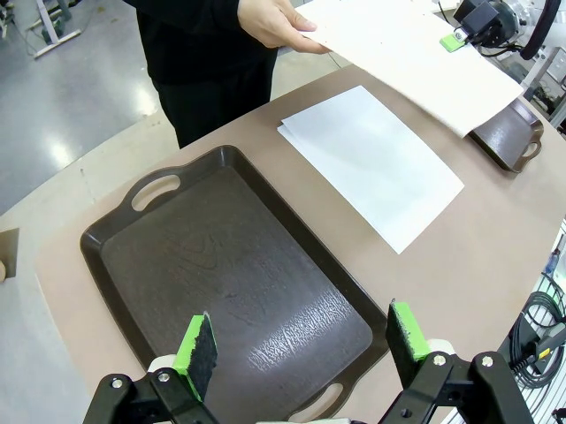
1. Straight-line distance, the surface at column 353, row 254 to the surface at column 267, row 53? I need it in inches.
~19.7 in
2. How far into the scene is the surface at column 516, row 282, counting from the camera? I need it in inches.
~17.9 in
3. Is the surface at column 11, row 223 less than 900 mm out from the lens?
no
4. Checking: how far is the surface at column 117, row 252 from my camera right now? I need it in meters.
~0.432 m
